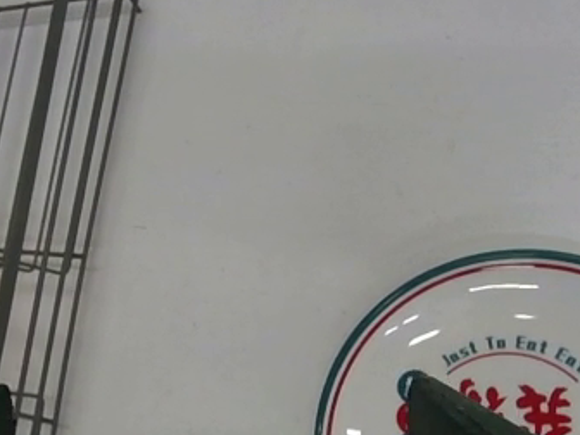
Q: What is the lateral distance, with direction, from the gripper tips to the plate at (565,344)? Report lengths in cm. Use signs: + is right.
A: +17.0
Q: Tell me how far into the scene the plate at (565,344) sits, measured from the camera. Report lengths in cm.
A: 33.5
